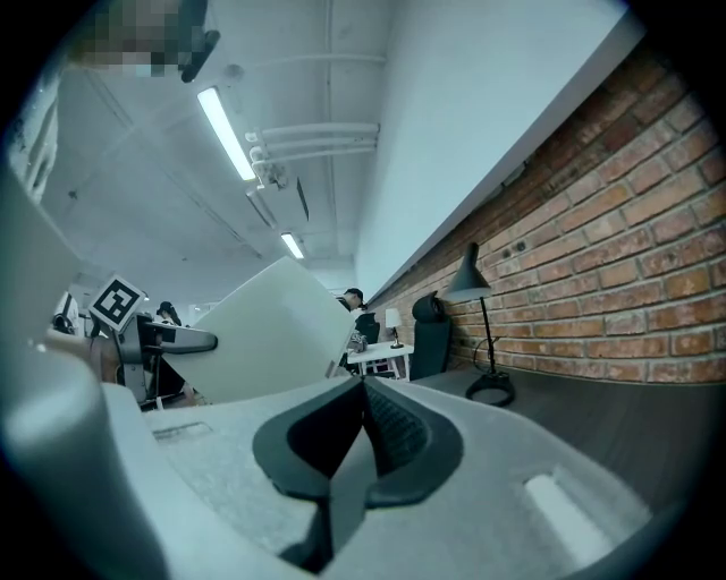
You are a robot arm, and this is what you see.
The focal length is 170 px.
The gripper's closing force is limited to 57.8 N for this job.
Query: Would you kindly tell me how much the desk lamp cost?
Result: Sorry, the photo can't show that.
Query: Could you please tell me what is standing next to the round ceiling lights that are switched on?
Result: The lit ceiling lights are actually long and straight rather than round.
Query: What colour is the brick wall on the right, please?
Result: The brick wall is reddish-brown.
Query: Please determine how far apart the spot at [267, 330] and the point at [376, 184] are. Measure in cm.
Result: 194.5
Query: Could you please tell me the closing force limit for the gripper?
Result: It is 57.8 N.
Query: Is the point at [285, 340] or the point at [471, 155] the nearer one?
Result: point at [285, 340]
